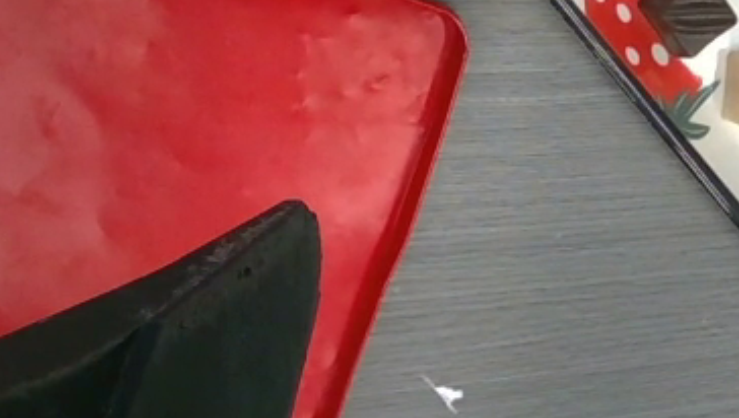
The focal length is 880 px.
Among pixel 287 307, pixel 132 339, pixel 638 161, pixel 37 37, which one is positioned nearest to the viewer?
pixel 132 339

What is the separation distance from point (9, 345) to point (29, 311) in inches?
9.59

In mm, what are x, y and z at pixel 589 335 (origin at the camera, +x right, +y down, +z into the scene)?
(90, 52, 355)

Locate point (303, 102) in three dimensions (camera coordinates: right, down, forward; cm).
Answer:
(-2.1, -3.6, 30.6)

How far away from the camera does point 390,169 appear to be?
1.044 ft

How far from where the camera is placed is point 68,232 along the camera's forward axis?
319 millimetres

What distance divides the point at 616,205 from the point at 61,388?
276 mm

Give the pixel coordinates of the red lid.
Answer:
(11,74)

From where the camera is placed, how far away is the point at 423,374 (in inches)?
14.00

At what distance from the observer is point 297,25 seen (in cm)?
29.5

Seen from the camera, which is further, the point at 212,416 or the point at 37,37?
the point at 37,37

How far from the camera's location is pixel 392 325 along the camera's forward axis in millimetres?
346

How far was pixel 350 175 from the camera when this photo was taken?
31.8 centimetres

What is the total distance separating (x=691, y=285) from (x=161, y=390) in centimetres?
29.3

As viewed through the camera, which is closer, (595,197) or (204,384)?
(204,384)

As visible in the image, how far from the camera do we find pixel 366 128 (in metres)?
0.311

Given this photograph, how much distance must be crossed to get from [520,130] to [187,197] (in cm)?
11.7

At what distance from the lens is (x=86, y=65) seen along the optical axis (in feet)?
0.977
